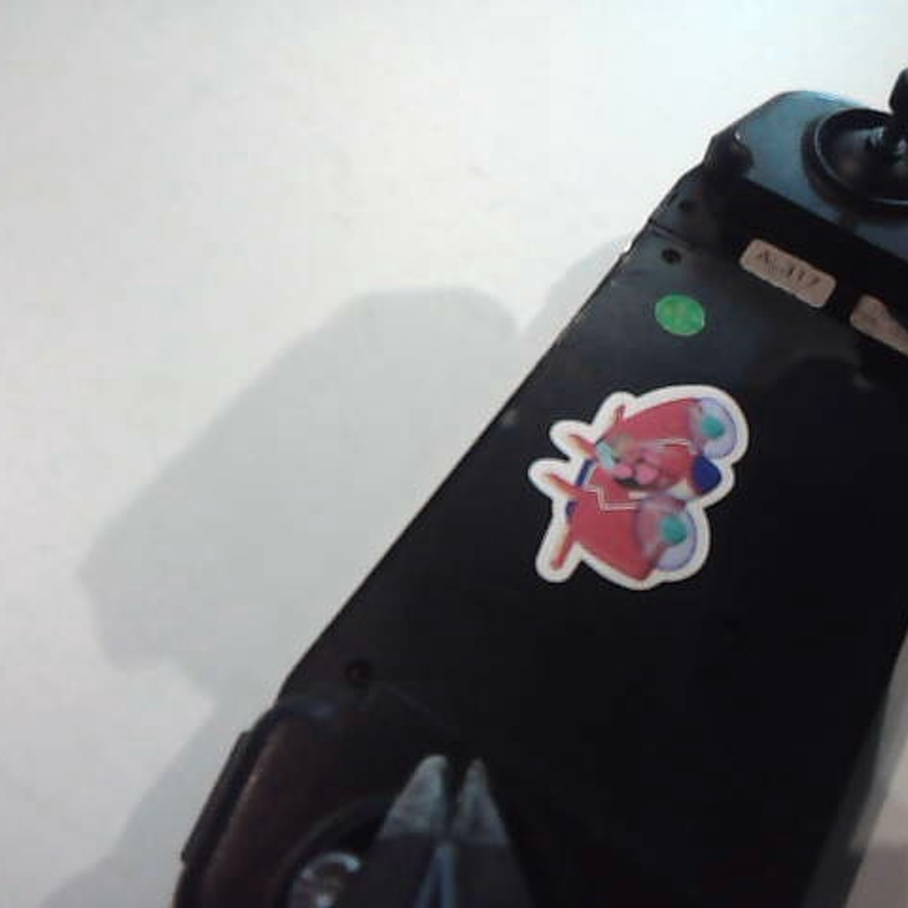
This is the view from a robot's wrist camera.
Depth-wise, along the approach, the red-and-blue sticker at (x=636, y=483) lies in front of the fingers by 6.4 centimeters.
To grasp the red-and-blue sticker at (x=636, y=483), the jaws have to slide right.
